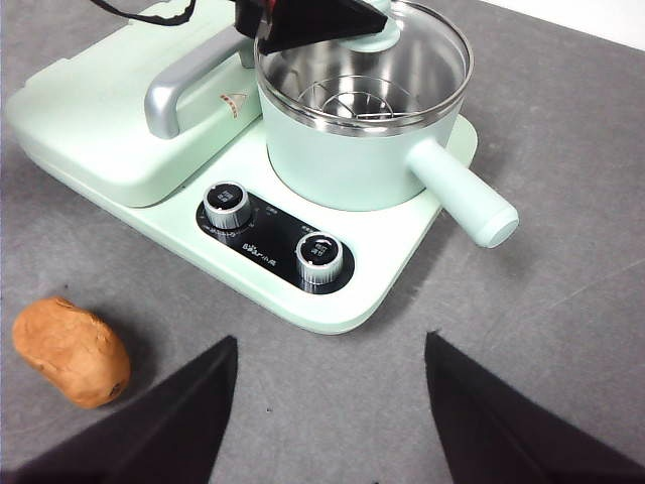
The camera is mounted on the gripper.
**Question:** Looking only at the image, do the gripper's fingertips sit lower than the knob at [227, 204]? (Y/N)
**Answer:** Y.

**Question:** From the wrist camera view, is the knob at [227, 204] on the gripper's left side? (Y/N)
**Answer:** Y

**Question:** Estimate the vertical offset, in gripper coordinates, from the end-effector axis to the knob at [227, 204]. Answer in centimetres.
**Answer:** The TCP, moving up or down in gripper coordinates to center on the knob at [227, 204], needs to go 2.5 cm down.

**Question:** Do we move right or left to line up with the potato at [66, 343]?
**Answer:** That's left.

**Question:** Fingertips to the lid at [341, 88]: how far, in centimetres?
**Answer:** The lid at [341, 88] is 31.6 cm away.

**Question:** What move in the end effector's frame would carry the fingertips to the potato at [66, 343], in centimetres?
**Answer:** The gripper should go 17.7 cm left, 10.2 cm down and 15.5 cm forward.

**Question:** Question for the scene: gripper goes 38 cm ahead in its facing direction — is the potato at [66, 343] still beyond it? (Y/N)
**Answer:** N

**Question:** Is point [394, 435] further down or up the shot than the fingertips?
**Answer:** In the shot, point [394, 435] appears further down.

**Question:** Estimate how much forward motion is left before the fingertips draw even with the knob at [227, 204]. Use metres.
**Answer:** About 0.221 m along the axis.

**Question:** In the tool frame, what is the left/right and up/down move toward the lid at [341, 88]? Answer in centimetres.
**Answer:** Aligning the claw with the lid at [341, 88] in the gripper's own frame takes 0.9 cm right and 5.2 cm up.

